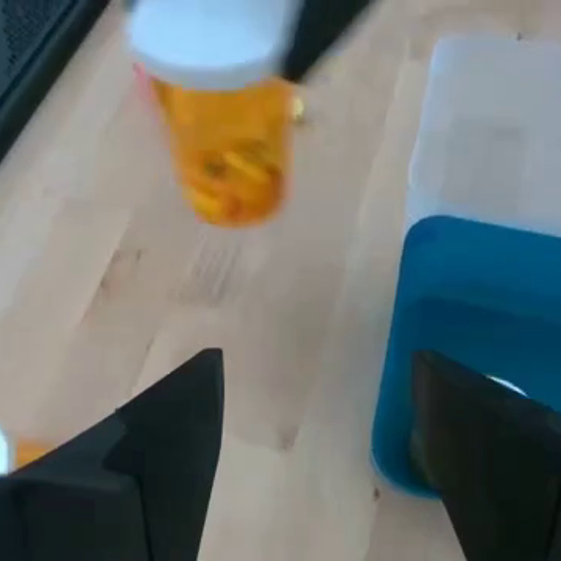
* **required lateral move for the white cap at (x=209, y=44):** Left.
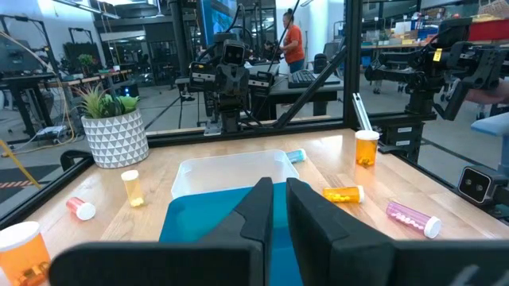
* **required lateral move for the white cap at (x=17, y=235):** Left.
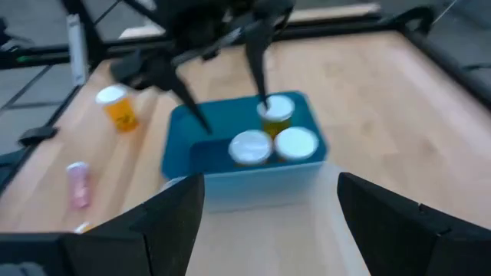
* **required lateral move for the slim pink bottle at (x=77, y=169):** Left.
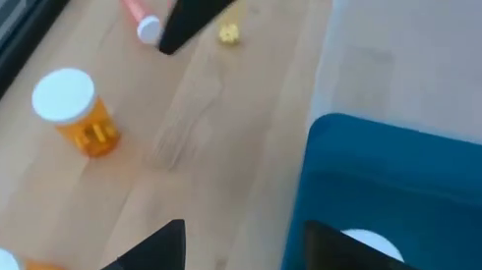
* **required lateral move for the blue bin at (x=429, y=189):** Right.
